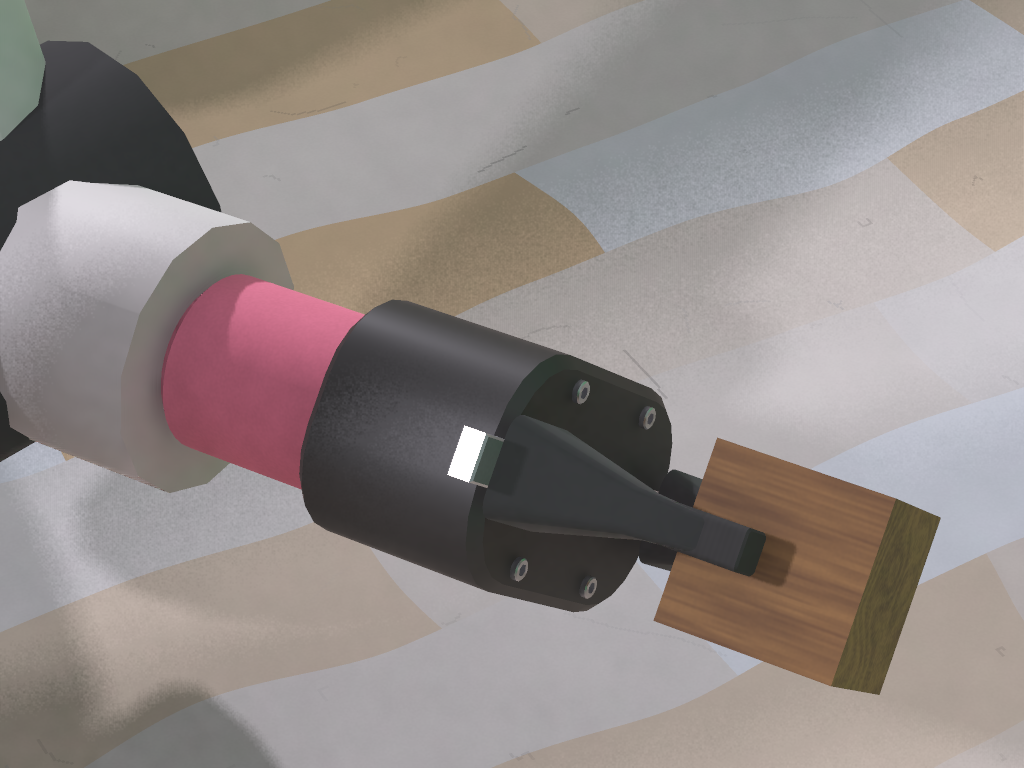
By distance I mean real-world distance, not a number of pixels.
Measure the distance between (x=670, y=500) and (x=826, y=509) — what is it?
0.031 meters

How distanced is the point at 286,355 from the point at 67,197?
0.230 ft

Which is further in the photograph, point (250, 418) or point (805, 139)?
point (805, 139)

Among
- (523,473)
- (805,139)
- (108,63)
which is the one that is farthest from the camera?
(805,139)

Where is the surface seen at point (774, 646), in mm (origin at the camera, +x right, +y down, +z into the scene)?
(51, 51, 610)

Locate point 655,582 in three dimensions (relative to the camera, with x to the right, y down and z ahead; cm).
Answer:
(3.7, 5.1, 79.3)

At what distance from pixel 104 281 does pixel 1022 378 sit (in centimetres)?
28.9

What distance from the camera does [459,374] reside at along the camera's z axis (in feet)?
2.063

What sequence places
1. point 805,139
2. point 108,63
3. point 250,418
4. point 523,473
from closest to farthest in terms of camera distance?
point 523,473 < point 250,418 < point 108,63 < point 805,139

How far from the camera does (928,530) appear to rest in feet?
2.085

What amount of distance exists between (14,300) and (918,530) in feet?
0.681

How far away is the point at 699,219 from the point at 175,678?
23.1 centimetres

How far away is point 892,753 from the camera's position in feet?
2.463

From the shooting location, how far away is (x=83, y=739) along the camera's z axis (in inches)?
29.50

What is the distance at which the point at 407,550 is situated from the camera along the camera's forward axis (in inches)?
25.07

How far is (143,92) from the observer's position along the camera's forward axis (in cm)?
72.5

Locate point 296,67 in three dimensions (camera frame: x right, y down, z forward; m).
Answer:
(-0.066, -0.098, 0.959)

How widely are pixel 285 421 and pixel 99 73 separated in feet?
0.364

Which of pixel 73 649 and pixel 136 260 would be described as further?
pixel 73 649

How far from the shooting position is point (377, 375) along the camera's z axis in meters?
0.635

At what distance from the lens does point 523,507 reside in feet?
1.992

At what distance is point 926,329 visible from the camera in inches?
34.26
